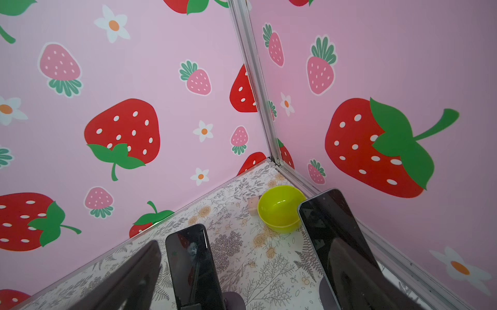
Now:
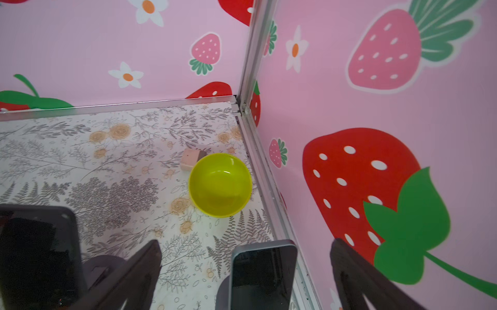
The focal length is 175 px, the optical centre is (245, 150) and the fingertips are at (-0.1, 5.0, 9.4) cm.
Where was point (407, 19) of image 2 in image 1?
[315, 57]
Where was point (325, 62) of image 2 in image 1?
[302, 96]
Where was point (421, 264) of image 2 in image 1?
[421, 147]
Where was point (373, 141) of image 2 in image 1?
[346, 109]
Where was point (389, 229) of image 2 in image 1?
[393, 146]
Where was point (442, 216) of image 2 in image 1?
[397, 113]
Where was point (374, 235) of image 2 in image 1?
[394, 159]
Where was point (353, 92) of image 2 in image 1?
[321, 97]
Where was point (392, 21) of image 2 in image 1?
[312, 62]
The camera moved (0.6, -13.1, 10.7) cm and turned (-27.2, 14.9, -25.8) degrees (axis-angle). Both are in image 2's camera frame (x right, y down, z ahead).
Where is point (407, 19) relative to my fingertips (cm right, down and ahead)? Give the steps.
In image 1: (315, 57)
Lens distortion: small, but non-square pixels can throw off triangulation
Depth: about 14.5 cm
Right of the camera: about 13.5 cm
Down from the camera: about -10.3 cm
From the fingertips = (right, down, depth) - fingertips = (13.5, -10.3, 14.5) - (-0.1, 5.0, 9.4) = (13.6, -15.3, 5.1) cm
If I closed now, would that point be between the fingertips? no
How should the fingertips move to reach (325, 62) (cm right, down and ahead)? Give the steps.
In image 1: (302, 96)
Lens distortion: small
Without the rotation = (302, 96) rotated by (27.2, -14.9, 25.8) degrees = (305, 22)
Shift in y = 22 - 62 = -40 px
Pixels from centre = 22 - 150 = -128 px
Depth = (focal length * move down - pixels from centre * move ahead) / shift = (175 * (-13.1) - (-128) * 10.7) / (-40) = (-2292.5 - (-1369.6)) / (-40) = -922.9 / (-40) = 23.1 cm
Right of the camera: about 10.6 cm
Down from the camera: about -11.0 cm
From the fingertips = (right, down, depth) - fingertips = (10.6, -11.0, 23.1) - (-0.1, 5.0, 9.4) = (10.7, -16.0, 13.7) cm
If I closed now, would that point be between the fingertips? no
